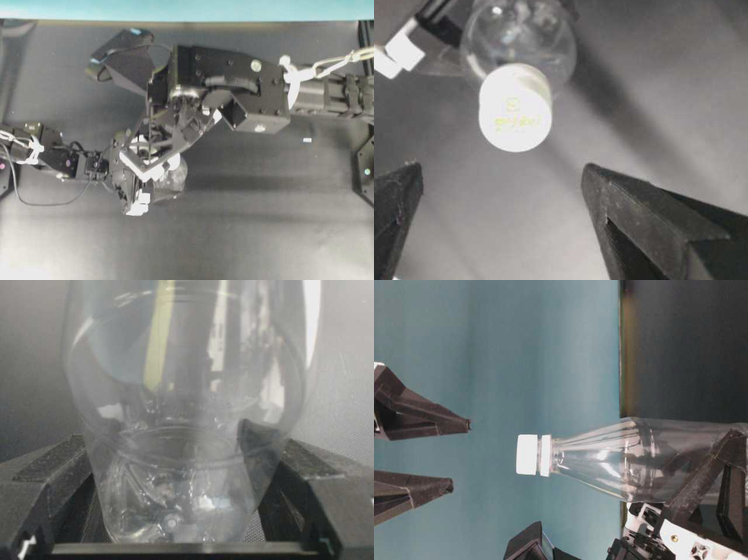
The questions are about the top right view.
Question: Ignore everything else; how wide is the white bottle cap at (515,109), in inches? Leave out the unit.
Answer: 1.2

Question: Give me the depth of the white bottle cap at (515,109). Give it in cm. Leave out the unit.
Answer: 19.8

